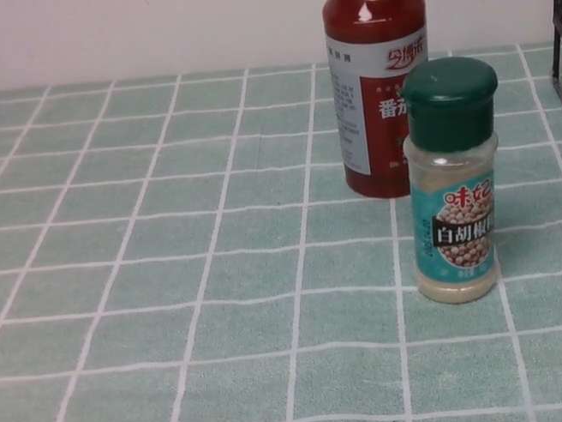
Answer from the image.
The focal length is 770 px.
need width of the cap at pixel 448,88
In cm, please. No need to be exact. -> Around 3 centimetres
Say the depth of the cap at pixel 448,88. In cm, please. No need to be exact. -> Around 29 centimetres
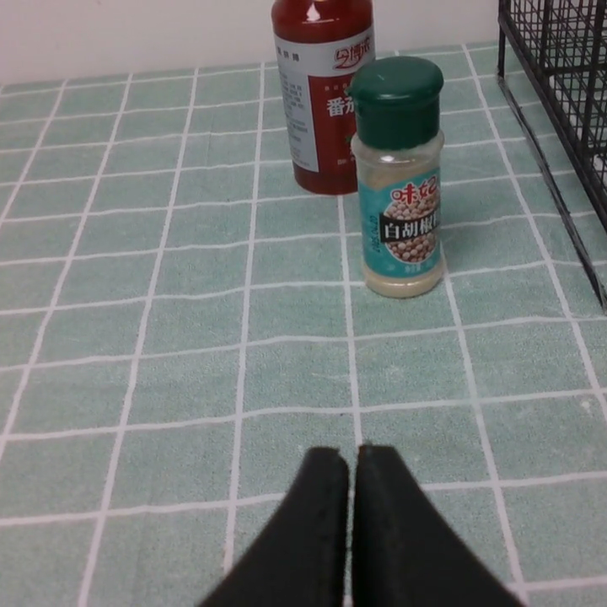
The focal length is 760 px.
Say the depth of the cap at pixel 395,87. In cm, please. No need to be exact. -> Around 29 centimetres
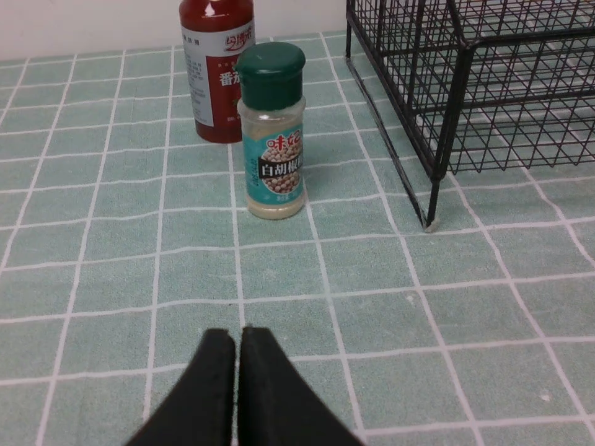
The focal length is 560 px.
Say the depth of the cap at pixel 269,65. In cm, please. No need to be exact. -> Around 29 centimetres
